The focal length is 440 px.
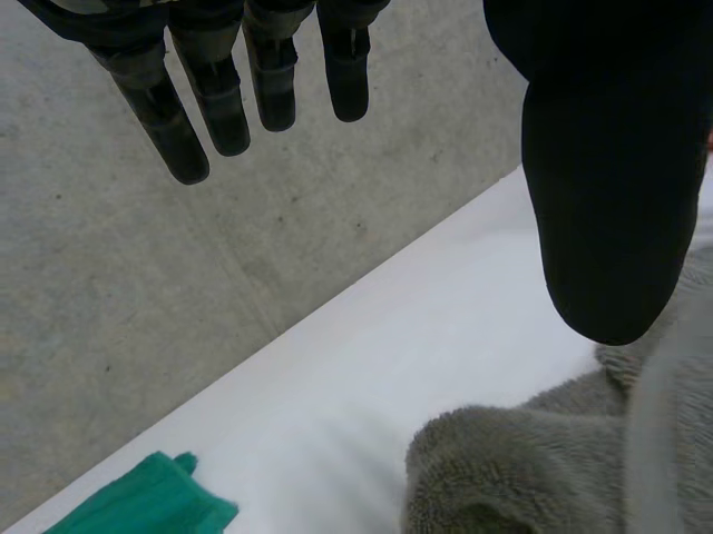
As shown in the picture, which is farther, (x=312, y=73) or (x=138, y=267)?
(x=312, y=73)

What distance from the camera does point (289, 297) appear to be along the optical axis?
0.685m

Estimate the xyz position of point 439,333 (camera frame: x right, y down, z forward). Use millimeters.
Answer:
(81, 62, 435)

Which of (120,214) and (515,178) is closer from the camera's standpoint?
(120,214)

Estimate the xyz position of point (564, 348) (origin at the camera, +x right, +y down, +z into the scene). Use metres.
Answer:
(0.154, 0.058, 0.324)

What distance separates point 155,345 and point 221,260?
14.7 centimetres

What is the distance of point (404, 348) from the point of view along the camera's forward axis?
0.441m

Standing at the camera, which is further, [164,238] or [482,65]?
[482,65]

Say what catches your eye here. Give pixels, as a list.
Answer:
- towel (524, 468)

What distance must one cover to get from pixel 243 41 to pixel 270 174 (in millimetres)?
194

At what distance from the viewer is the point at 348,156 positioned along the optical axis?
28.33 inches

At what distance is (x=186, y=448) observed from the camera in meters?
0.480

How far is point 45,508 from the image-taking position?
0.533 meters

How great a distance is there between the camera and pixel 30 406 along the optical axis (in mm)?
538

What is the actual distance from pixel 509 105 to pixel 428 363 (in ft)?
2.233

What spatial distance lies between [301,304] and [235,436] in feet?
0.903

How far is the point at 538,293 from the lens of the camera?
0.411 m

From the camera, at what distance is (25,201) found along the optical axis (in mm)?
526
